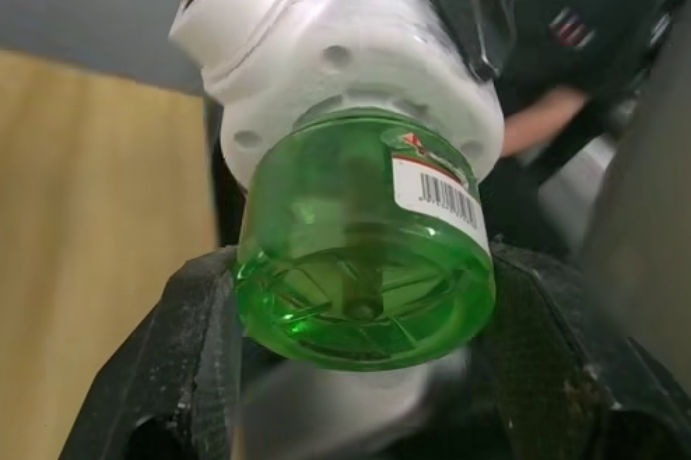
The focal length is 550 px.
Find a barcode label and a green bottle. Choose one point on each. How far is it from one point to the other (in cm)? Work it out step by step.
Barcode label: pixel (424, 190), depth ≈ 8.2 cm
Green bottle: pixel (365, 260), depth ≈ 8.0 cm
Offset across the image ≈ 1.4 cm
Depth offset = 8.2 − 8.0 = 0.2 cm
Straight-line distance = √(offset across the image² + depth offset²) = √(1.4² + 0.2²) = 1.4 cm
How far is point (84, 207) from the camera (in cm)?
39.1
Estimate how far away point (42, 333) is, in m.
0.310
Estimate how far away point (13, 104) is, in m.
0.444
